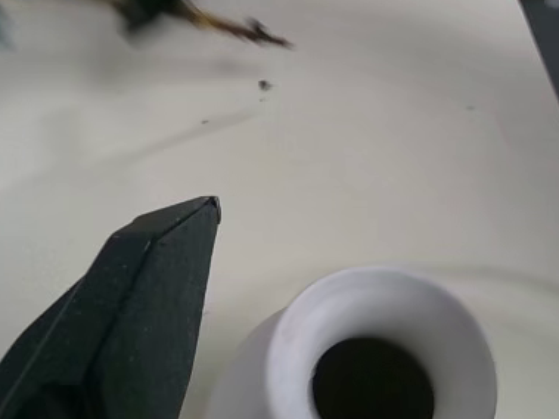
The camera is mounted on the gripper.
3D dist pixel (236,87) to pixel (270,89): 20 millimeters
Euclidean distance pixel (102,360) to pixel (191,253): 28 millimeters
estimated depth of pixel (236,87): 347 millimeters
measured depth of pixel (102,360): 65 millimeters
